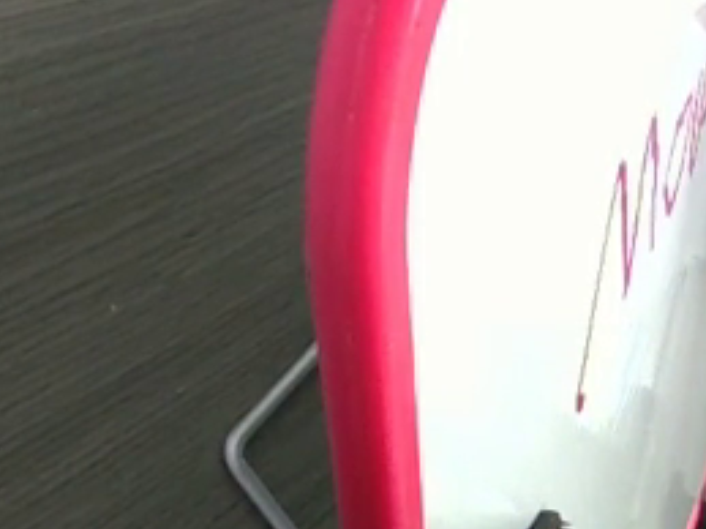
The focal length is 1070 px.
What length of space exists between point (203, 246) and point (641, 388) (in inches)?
5.39

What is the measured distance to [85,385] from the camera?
0.25m

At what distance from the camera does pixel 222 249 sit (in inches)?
11.78

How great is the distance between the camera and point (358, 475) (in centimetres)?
8.9

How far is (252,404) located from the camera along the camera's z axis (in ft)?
0.94

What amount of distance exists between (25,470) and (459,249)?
17.0 cm

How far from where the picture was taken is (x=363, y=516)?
0.09 m

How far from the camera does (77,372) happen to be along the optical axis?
9.98 inches

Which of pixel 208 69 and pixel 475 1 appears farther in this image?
pixel 208 69

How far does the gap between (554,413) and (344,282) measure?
0.06m

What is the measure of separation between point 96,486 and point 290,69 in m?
0.15

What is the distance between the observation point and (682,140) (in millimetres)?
184

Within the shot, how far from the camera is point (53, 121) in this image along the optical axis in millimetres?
273

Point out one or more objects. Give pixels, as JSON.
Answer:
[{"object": "bent grey wire", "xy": [252, 481]}]

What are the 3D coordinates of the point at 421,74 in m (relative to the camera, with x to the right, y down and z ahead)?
(0.005, -0.014, 0.080)

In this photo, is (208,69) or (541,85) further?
(208,69)

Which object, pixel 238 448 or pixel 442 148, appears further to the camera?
pixel 238 448

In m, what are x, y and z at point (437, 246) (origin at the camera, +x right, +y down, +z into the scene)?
(0.007, -0.001, 0.088)
